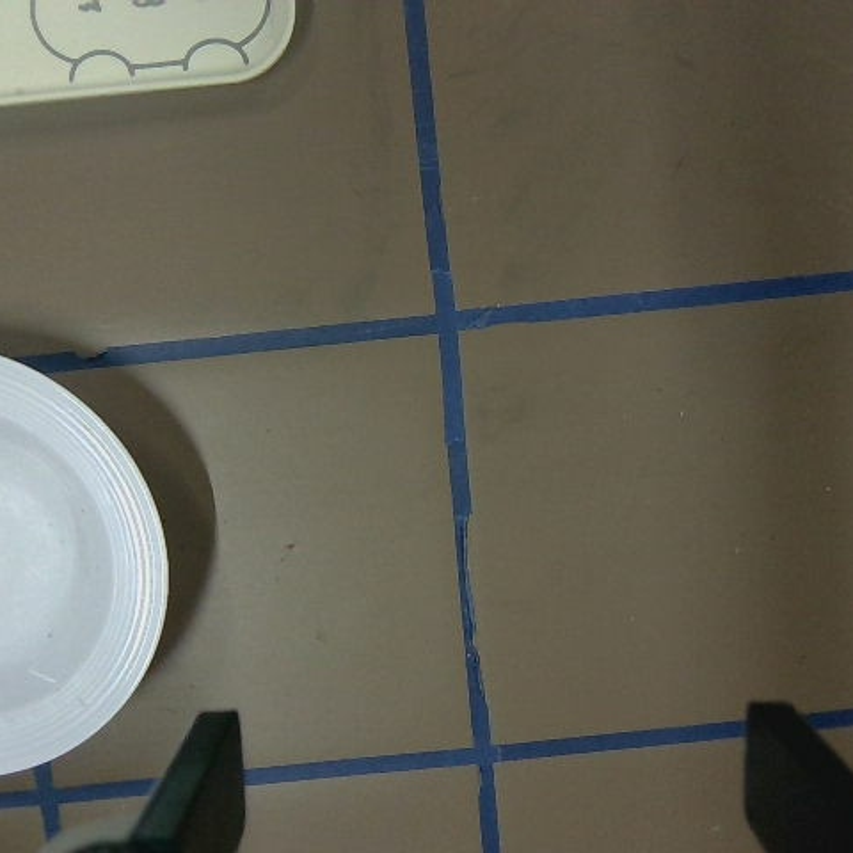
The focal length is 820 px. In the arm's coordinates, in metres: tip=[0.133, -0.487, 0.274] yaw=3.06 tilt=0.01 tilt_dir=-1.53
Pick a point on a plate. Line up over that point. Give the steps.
Plate: at (9, 546)
Spot straight below the gripper: (452, 491)
Offset right in the picture ~ -0.234 m
Offset up in the picture ~ -0.024 m
Picture right, in the arm's axes = (cos(yaw), sin(yaw)) = (cos(3.06), sin(3.06)) = (-0.997, 0.082)
Picture up, in the arm's axes = (-sin(yaw), cos(yaw)) = (-0.082, -0.997)
Move = offset right * picture right + offset up * picture up = -0.234 * (-0.997, 0.082) + (-0.024) * (-0.082, -0.997) = (0.235, 0.005) m
New position = tip + move = (0.133, -0.487) + (0.235, 0.005) = (0.368, -0.482) m
Distance to move = sqrt(0.235**2 + 0.005**2) = 0.235 m
Lined up already (within 0.02 m)? 0.235 >= 0.02, so no
